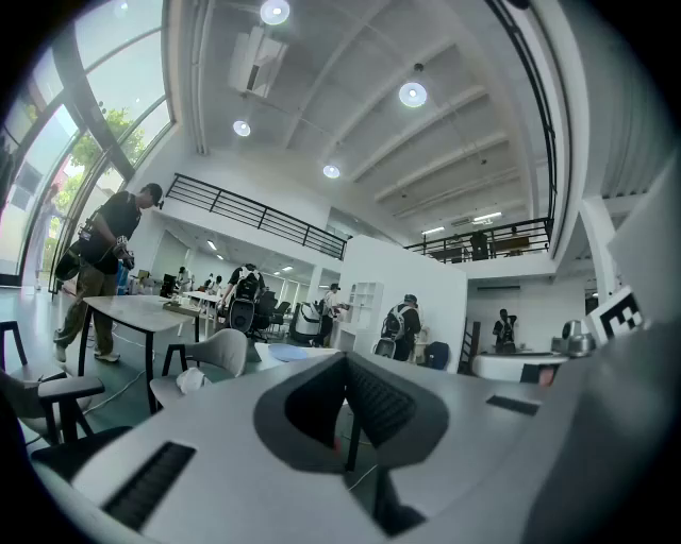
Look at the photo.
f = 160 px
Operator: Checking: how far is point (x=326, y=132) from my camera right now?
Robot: That's 4.04 m.
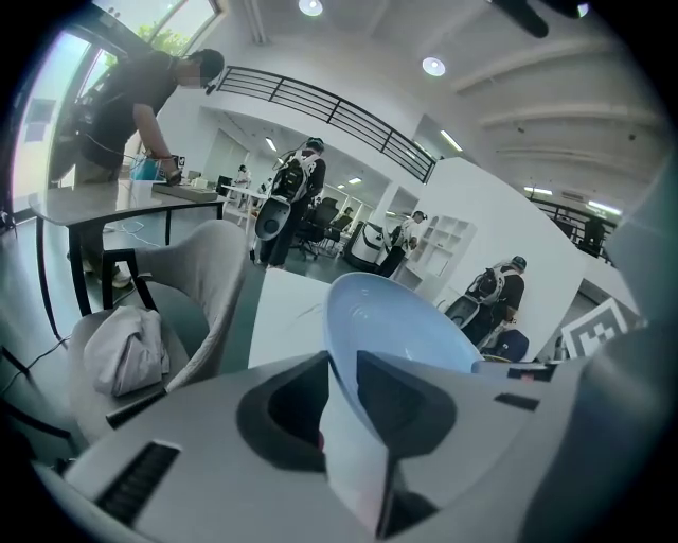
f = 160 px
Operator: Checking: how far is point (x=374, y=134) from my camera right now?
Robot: That's 3.21 m.
